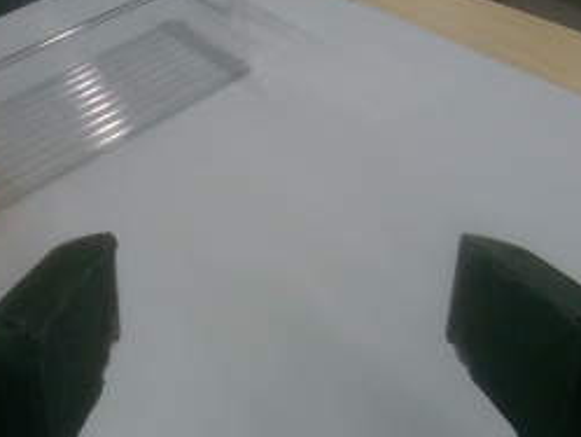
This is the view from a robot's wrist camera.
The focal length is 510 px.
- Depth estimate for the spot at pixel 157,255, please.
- About 23.8 cm.
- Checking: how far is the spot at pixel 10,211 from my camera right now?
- Looks like 25.7 cm.
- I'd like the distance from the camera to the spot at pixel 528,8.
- Maybe 162.2 cm.
